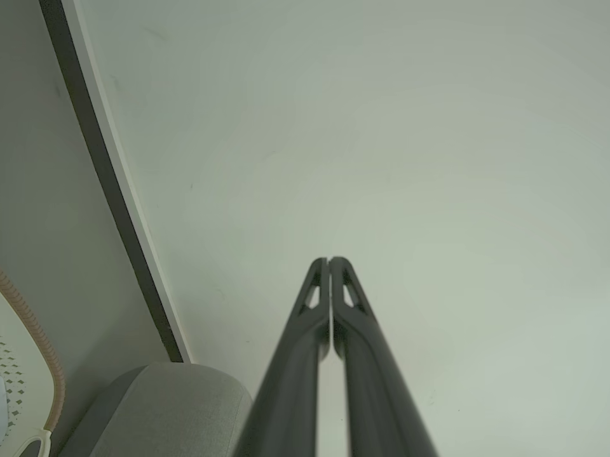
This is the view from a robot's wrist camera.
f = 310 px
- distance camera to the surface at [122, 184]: 68.8 cm
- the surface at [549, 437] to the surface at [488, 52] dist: 135.9 cm
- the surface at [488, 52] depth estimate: 51.5 cm
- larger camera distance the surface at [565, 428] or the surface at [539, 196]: the surface at [565, 428]
